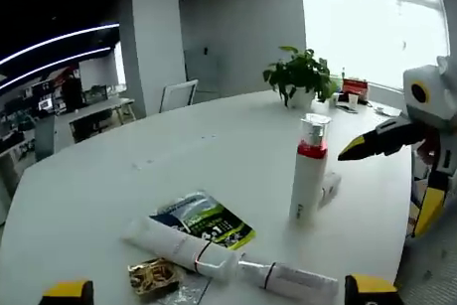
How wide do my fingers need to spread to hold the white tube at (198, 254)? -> 41mm
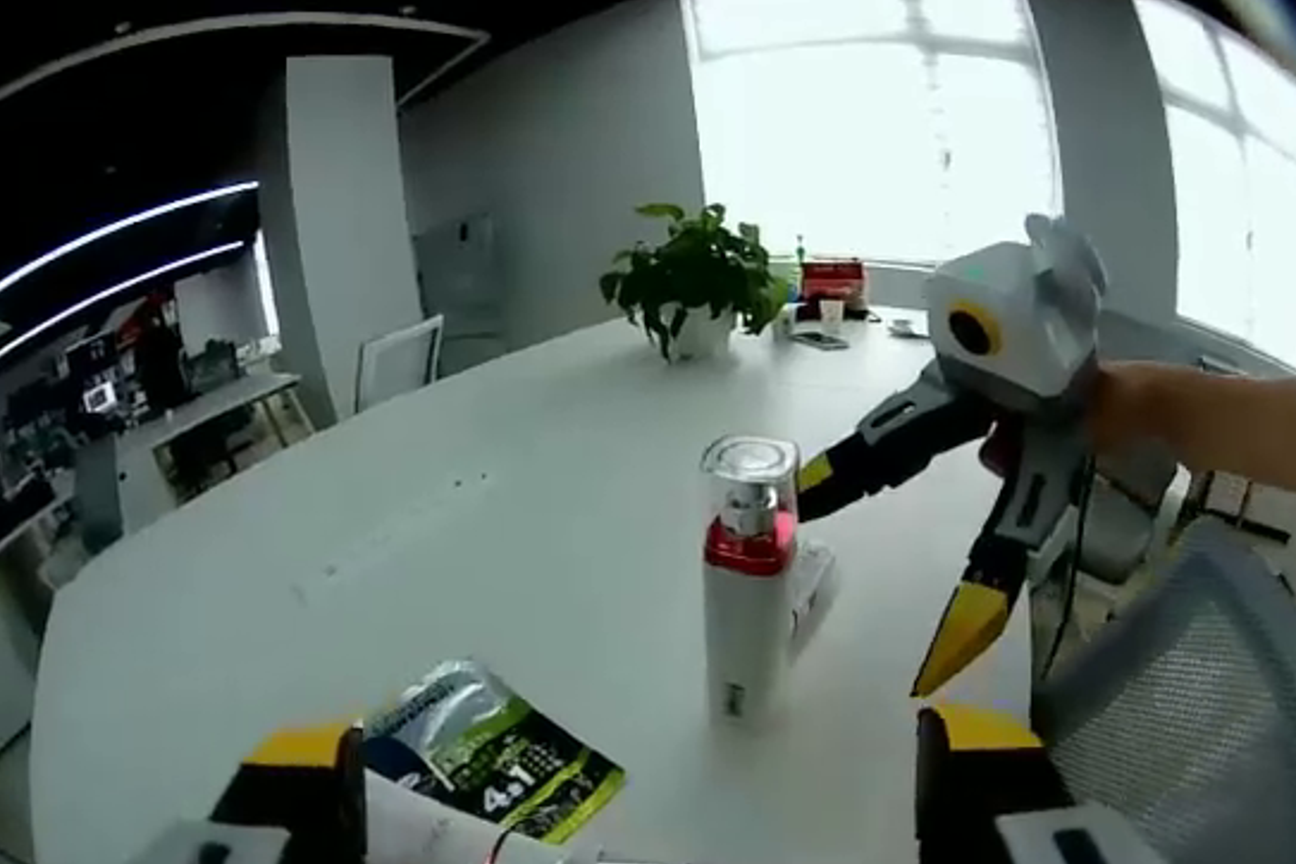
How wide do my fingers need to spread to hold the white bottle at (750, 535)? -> 36mm
